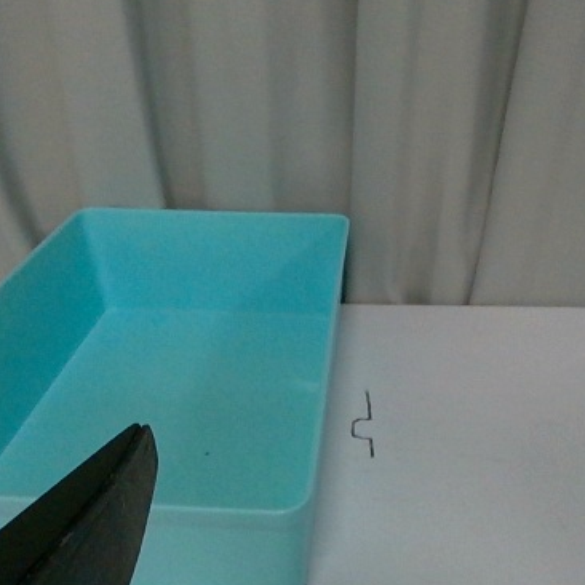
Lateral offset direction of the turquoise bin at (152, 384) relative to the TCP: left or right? Left, I think.
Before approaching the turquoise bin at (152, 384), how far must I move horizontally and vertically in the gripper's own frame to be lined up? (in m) Shift 0.162 m to the left and 0.248 m down.
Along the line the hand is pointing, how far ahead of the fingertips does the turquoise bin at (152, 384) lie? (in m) Looks like 0.330 m.
